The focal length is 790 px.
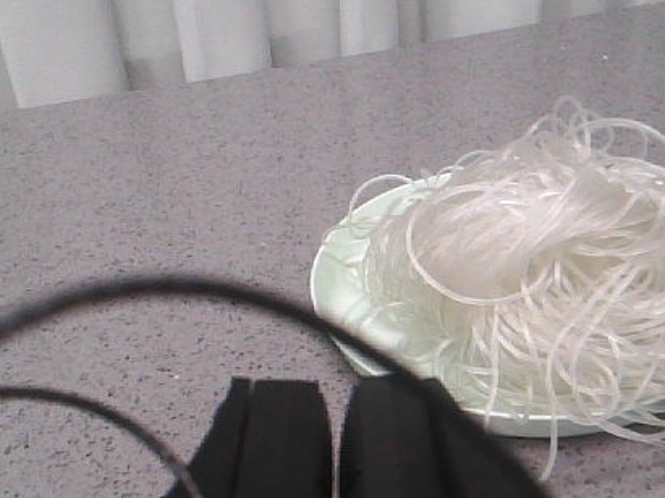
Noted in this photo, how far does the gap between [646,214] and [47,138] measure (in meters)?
0.431

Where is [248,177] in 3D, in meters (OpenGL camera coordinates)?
(-0.052, 0.045, -0.492)

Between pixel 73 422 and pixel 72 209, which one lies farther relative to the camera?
pixel 72 209

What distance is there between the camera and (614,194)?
0.276m

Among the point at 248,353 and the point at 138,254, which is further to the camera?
the point at 138,254

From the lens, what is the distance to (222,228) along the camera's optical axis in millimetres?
441

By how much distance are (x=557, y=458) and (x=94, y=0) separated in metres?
0.489

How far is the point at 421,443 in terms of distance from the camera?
0.328 feet

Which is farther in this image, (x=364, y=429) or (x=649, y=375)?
(x=649, y=375)

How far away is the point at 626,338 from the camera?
0.874 ft

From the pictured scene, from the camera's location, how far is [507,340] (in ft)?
0.924

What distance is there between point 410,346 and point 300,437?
23.5 centimetres

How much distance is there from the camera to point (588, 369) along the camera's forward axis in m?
0.268

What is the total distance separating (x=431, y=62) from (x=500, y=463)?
1.852 ft

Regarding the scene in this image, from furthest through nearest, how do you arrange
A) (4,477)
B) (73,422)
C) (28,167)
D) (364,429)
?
(28,167)
(73,422)
(4,477)
(364,429)

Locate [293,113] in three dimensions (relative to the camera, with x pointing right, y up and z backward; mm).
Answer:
(-28, 96, -565)

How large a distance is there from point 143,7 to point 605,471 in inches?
20.07

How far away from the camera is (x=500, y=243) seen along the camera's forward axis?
0.921ft

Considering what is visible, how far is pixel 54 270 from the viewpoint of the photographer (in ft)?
1.383

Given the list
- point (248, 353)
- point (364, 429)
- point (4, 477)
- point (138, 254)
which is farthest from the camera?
point (138, 254)

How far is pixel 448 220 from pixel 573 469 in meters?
0.099

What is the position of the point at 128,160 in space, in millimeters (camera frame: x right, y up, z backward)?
(-134, 58, -524)

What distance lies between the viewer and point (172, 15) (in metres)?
0.631
